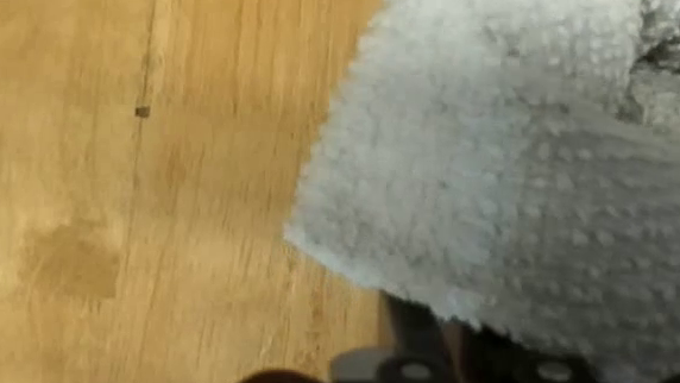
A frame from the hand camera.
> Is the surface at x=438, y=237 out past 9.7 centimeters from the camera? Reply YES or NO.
YES
